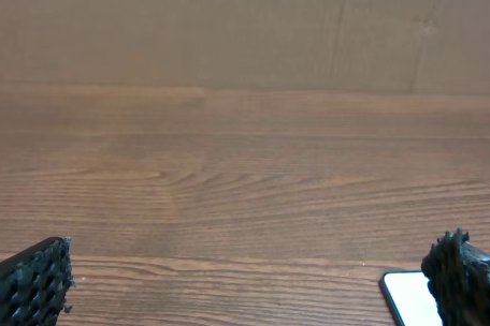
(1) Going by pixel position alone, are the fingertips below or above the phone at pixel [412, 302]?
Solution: Above.
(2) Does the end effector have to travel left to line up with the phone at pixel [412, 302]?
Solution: No.
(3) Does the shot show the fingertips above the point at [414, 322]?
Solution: Yes.
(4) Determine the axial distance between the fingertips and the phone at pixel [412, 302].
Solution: Roughly 10.6 centimeters.
